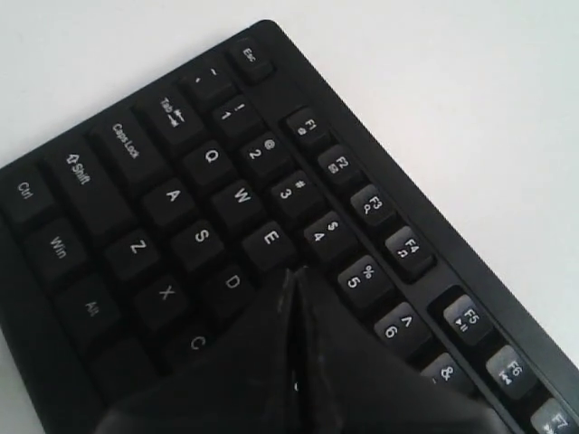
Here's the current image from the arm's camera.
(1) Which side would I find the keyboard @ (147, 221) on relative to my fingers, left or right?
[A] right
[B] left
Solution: [B]
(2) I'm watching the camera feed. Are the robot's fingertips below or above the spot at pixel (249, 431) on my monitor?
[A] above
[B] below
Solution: [A]
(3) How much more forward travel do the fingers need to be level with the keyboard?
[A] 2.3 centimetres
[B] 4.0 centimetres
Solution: [B]
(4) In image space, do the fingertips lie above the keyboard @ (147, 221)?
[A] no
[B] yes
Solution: [A]
